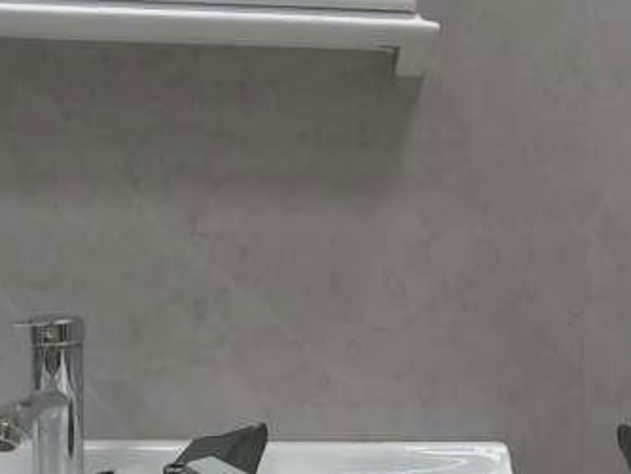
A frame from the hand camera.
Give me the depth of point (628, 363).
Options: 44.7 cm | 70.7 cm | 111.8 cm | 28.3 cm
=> 70.7 cm
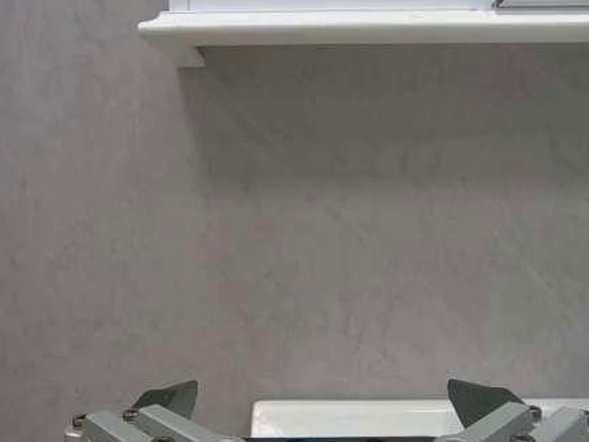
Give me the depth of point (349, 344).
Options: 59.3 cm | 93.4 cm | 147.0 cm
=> 59.3 cm
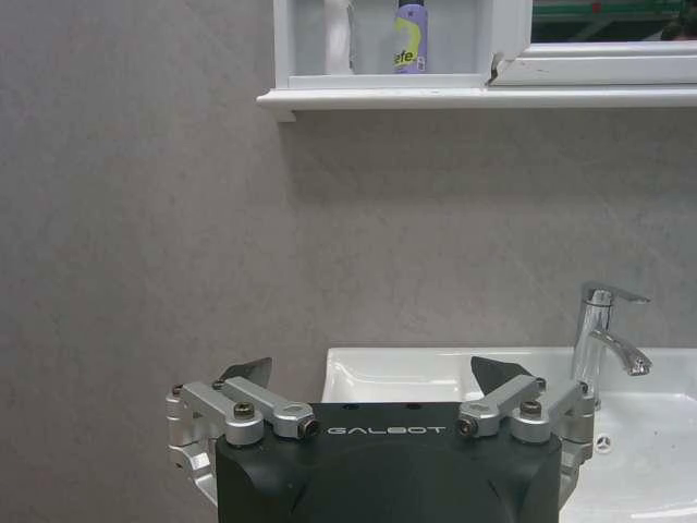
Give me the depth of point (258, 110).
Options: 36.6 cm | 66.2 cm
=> 66.2 cm
